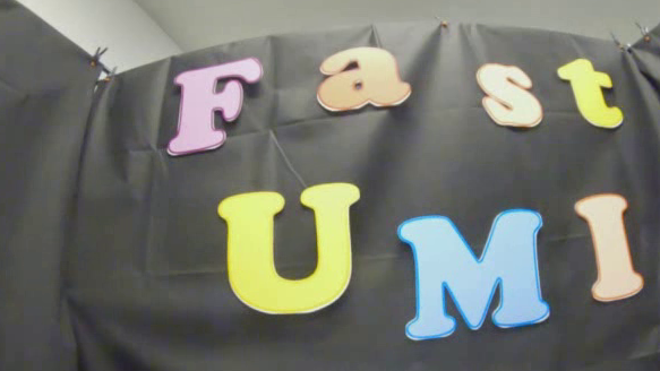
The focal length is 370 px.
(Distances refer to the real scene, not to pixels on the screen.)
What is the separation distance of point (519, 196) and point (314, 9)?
2.036 metres

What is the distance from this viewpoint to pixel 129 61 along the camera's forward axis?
181.7cm

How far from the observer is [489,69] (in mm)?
950

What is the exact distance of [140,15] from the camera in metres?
1.987

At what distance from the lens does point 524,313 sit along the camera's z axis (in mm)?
701

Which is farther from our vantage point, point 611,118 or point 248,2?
point 248,2

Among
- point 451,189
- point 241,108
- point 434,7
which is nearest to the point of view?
point 451,189

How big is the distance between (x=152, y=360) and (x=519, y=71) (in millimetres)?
1362

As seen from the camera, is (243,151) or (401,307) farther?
(243,151)

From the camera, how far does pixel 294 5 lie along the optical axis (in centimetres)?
215.7

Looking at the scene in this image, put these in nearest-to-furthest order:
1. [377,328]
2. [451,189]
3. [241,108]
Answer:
[377,328], [451,189], [241,108]

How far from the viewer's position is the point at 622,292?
26.35 inches

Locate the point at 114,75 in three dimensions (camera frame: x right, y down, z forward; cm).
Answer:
(-77.3, -50.0, 111.1)

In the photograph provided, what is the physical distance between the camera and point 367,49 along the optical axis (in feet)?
3.328

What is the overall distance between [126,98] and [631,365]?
1.763 metres

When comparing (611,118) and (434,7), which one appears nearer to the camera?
(611,118)

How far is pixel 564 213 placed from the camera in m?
0.774

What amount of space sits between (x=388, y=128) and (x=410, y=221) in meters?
0.277

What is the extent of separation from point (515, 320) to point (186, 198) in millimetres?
883

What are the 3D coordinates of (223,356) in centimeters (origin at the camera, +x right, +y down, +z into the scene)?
(-25.2, 44.1, 72.4)

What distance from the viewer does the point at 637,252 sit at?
0.695 metres

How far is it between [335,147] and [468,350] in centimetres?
63.6

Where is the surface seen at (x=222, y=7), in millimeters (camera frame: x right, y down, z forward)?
(-724, -1444, 2164)
